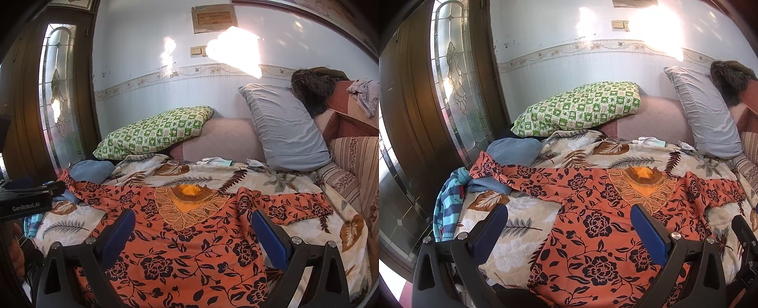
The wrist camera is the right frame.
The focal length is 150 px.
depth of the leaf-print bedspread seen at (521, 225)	36.5 centimeters.
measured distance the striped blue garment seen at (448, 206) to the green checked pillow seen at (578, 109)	69.3 centimeters.
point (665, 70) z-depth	60.3 centimeters.
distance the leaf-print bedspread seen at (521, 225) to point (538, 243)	7.7 centimeters.
